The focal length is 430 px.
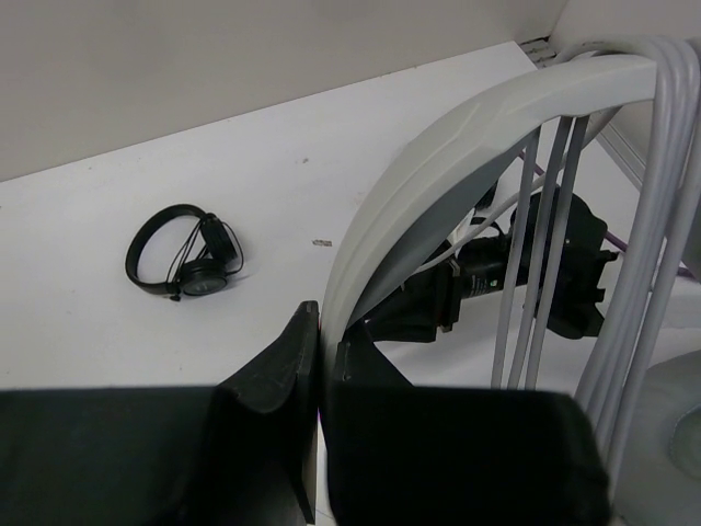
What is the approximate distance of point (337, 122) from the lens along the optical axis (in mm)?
795

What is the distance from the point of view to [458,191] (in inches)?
4.20

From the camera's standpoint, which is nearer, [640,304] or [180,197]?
[640,304]

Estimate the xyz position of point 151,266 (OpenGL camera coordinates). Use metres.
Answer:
(-0.307, 0.000, -0.660)

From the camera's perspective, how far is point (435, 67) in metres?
0.86

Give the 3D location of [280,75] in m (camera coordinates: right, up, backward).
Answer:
(-0.122, 0.337, -0.753)

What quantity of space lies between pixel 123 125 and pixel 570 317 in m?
0.73

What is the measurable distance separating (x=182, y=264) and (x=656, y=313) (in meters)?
0.58

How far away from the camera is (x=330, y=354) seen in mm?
111

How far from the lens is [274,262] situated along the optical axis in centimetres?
67.1

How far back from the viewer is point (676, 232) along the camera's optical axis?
4.18 inches

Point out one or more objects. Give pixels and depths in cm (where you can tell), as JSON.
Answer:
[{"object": "headphones", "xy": [204, 277], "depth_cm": 60.2}, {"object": "thin grey cable", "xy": [559, 208]}]

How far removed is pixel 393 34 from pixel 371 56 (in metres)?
0.05

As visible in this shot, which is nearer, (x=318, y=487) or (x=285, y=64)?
(x=318, y=487)

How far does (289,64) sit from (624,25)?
609 mm

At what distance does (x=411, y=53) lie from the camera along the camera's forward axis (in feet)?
2.70

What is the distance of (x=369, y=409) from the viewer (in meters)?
0.03

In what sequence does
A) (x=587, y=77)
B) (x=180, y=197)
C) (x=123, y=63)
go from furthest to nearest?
(x=180, y=197) > (x=123, y=63) > (x=587, y=77)
